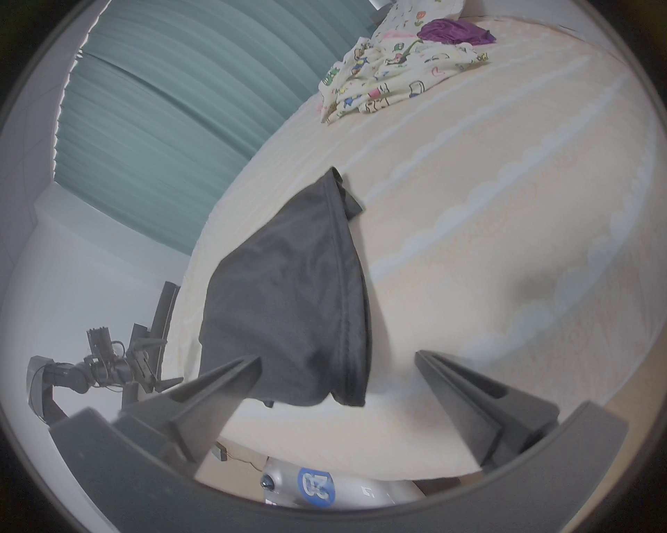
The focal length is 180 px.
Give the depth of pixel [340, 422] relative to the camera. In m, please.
0.096 m
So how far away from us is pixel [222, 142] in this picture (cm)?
120.9 cm
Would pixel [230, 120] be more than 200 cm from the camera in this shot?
nope
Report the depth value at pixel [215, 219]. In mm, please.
878 mm
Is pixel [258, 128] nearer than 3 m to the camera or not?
yep
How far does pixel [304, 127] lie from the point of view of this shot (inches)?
18.6 in
